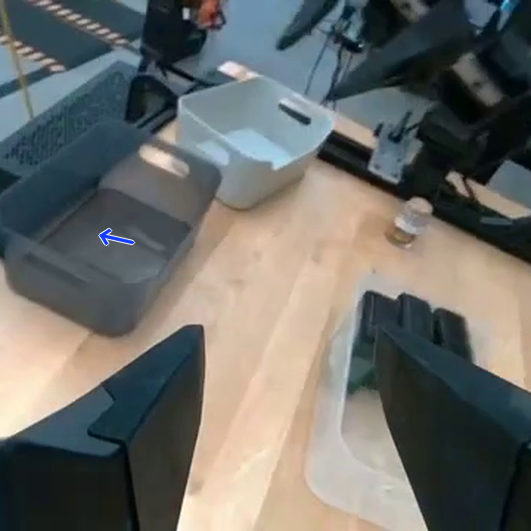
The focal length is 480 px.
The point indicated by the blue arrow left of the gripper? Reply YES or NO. YES
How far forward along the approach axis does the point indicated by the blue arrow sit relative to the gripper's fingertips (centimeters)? 37.4 centimeters
